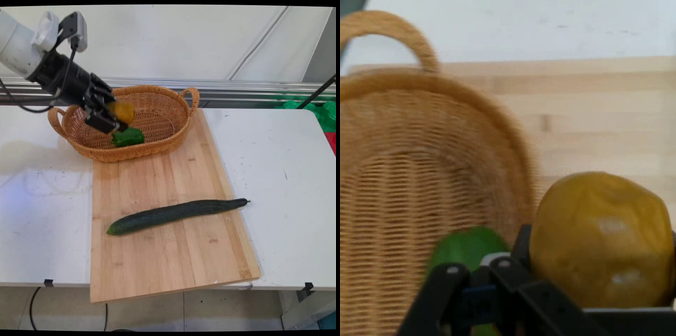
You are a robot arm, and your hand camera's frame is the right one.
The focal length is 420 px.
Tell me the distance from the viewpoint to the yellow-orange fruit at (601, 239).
The camera is 0.135 meters from the yellow-orange fruit at (601, 239).
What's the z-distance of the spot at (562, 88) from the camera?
The spot at (562, 88) sits about 0.458 meters away.
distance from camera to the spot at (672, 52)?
I'd estimate 0.468 meters.
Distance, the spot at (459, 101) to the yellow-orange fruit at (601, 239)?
The distance is about 0.284 meters.
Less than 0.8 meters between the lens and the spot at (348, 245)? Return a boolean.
True
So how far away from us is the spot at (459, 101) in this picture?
0.395 meters.
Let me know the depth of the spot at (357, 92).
Maybe 0.396 meters.
